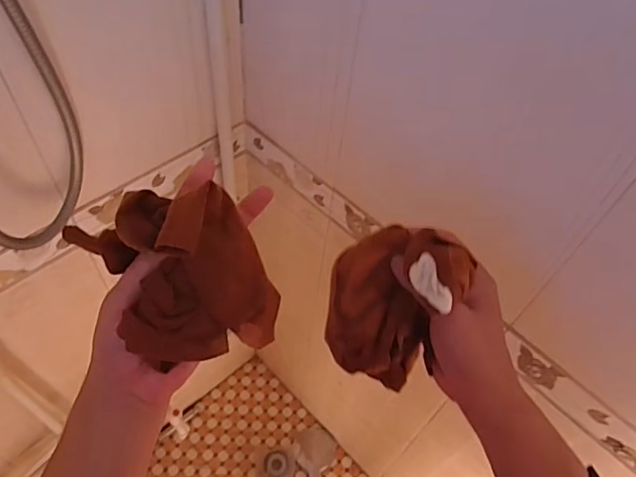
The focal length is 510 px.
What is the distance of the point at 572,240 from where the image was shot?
19.76 inches

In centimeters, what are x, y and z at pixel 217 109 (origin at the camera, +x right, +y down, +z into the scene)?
(-15.1, -19.2, 74.6)

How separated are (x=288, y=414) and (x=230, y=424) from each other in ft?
0.555

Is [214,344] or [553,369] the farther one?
[553,369]

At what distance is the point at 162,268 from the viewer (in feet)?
0.949

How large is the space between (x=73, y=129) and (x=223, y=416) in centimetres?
108.7

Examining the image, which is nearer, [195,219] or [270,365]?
[195,219]

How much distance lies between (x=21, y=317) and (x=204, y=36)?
493 millimetres

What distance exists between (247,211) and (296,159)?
0.418m

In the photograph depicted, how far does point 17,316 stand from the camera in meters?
0.738

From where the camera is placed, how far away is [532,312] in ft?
1.989

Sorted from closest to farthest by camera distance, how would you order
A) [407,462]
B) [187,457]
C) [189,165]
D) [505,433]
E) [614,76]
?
[505,433]
[614,76]
[189,165]
[407,462]
[187,457]

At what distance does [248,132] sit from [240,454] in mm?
974

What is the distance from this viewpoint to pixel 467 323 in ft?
1.162

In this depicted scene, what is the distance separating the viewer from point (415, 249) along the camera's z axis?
352 mm

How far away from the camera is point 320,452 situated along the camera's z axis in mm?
1427

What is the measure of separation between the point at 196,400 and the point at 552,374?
1149 millimetres

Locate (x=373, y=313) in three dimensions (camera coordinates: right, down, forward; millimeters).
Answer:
(39, 54, 365)

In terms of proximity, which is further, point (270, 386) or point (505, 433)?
point (270, 386)

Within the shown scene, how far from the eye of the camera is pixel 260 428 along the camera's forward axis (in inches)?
57.13

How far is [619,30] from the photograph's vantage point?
0.365 metres

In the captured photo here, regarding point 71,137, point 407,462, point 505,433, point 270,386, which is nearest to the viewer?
point 505,433

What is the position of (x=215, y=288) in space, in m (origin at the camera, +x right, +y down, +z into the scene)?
(-0.061, 0.030, 0.297)
